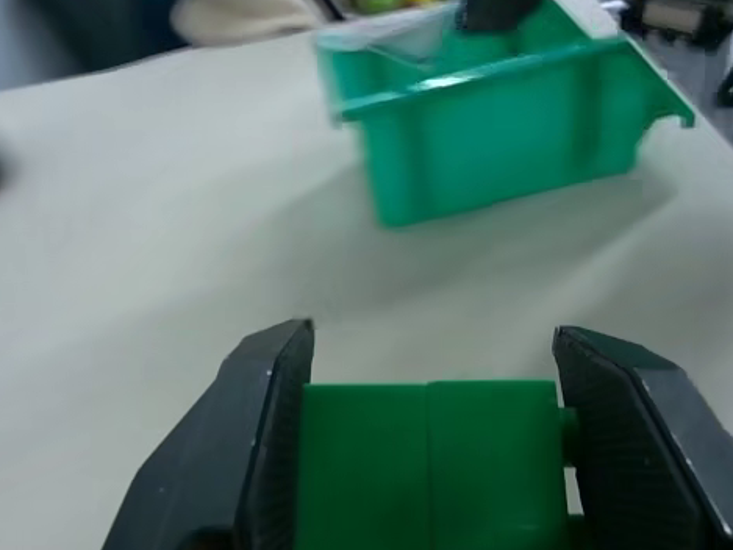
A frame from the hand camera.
What depth does the camera see the spot at x=280, y=219 at in centimeters? Return JSON. -> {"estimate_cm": 37.4}
What depth does the camera see the small bright-green studded plastic brick at x=433, y=496 at in centimeters? Return JSON. -> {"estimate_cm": 8.3}
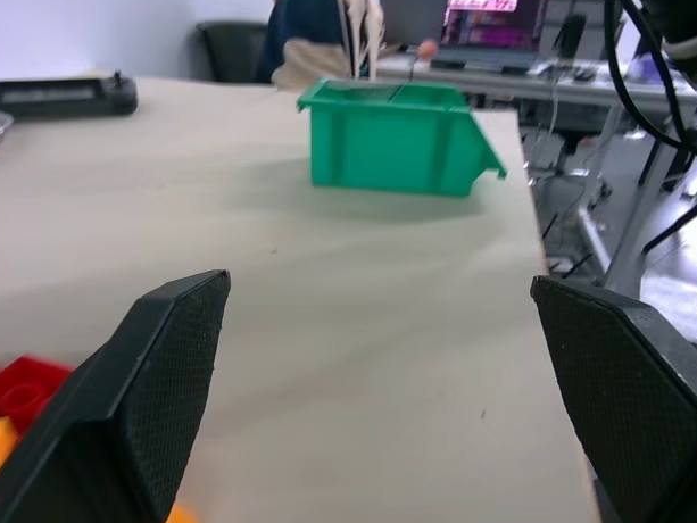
What depth does the camera see the spot at x=646, y=389 at in centimeters? Return JSON. -> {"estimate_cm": 6.6}
What depth does the camera see the spot at x=197, y=314 at in centimeters? Return JSON. -> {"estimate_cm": 8.3}
